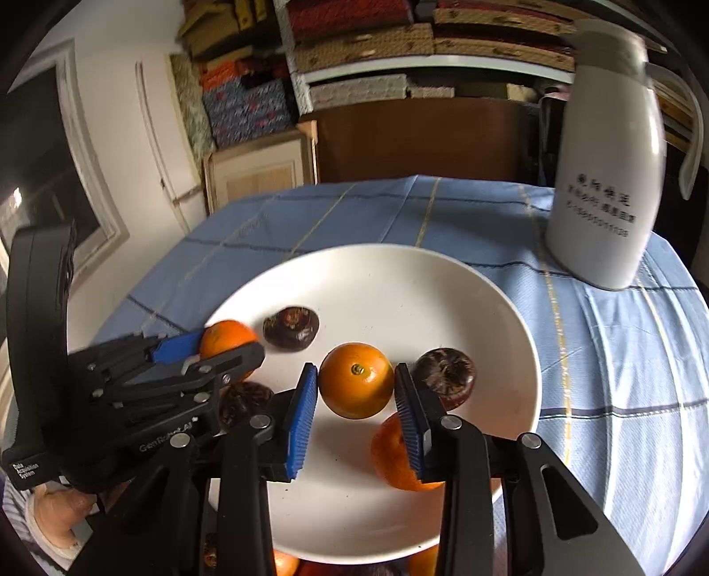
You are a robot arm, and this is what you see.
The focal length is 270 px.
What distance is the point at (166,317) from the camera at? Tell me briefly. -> The point at (166,317) has a depth from the camera of 29.5 centimetres.
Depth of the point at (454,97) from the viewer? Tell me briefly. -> Along the camera's viewing axis, the point at (454,97) is 73.7 centimetres out.
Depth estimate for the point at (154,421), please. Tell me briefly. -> The camera is separated from the point at (154,421) by 7.5 centimetres.
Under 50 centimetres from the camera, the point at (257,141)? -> No
